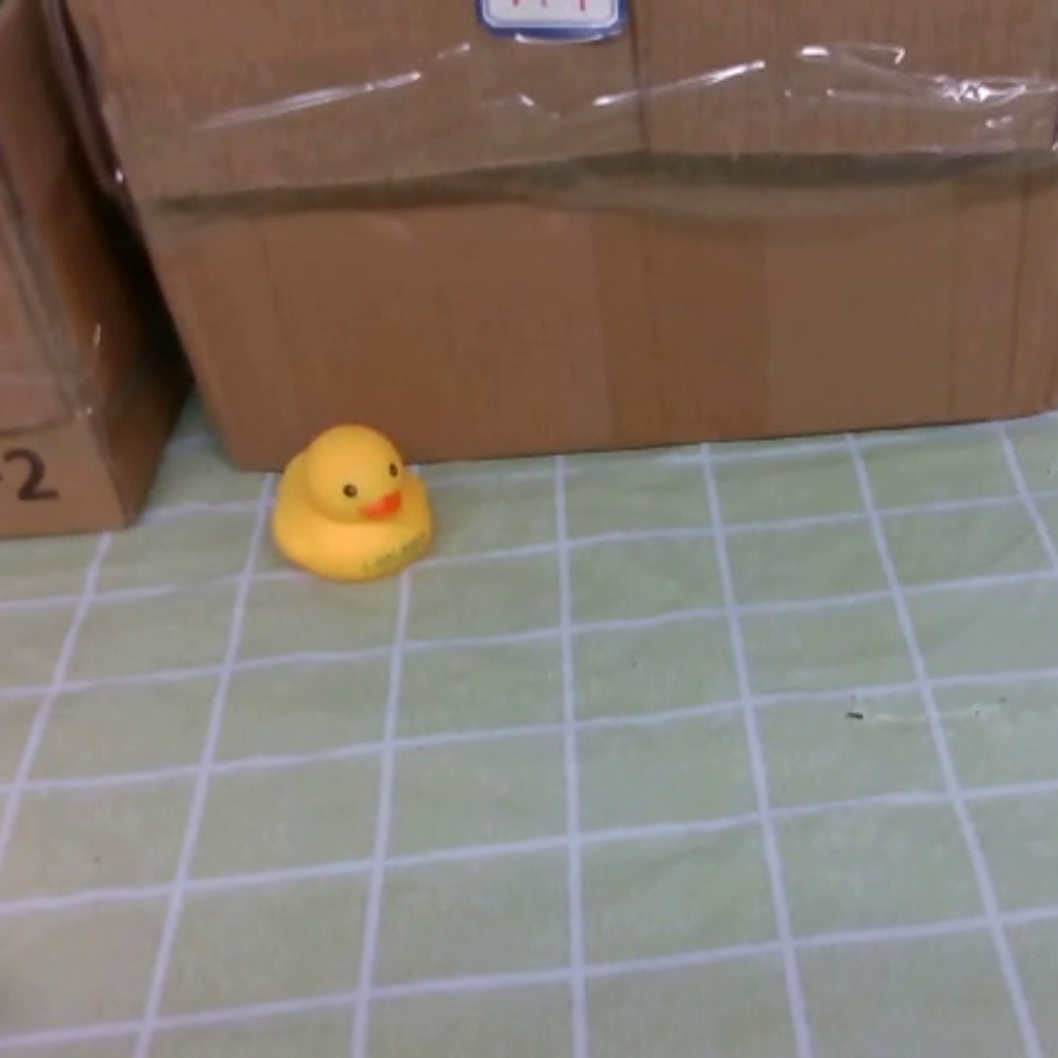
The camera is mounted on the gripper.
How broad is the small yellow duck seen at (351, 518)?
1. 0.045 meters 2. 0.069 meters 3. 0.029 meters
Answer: 1
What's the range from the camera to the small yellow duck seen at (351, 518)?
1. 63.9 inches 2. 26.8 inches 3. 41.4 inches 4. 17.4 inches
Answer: 4
